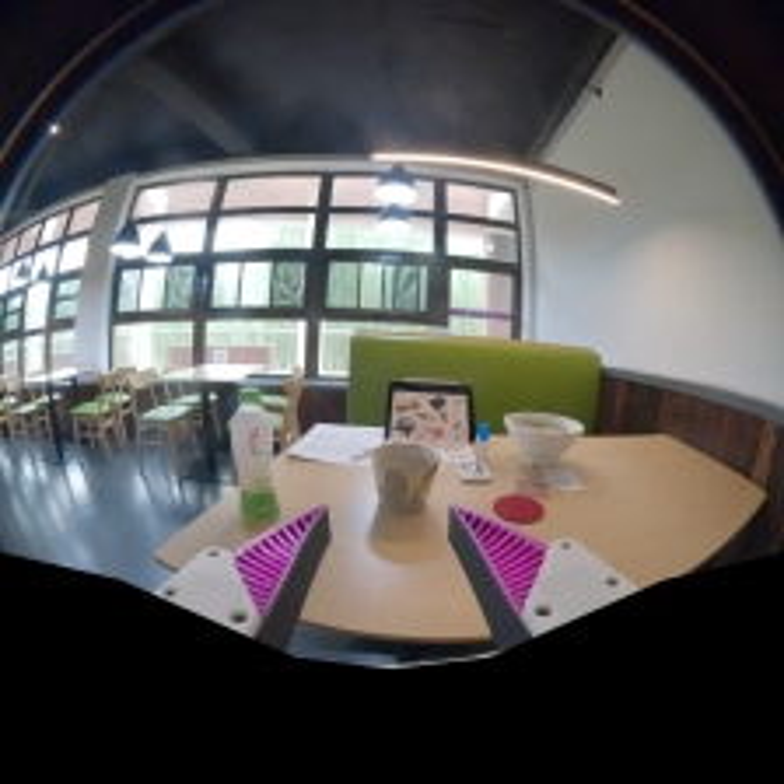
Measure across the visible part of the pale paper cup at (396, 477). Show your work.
True size ≈ 8.2 cm
Edges: (376, 477), (432, 477)
Size in the image = 432 − 376 = 56 px
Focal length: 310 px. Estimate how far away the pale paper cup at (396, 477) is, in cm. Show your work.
Depth = focal length × true size ÷ size in the image = 310 × 8.2 ÷ 56 = 45.4 cm
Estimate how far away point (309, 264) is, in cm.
307.8
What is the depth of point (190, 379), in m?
1.71
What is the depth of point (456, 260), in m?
3.33
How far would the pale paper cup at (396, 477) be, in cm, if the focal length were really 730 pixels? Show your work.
Depth = focal length × true size ÷ size in the image = 730 × 8.2 ÷ 56 = 106.9 cm
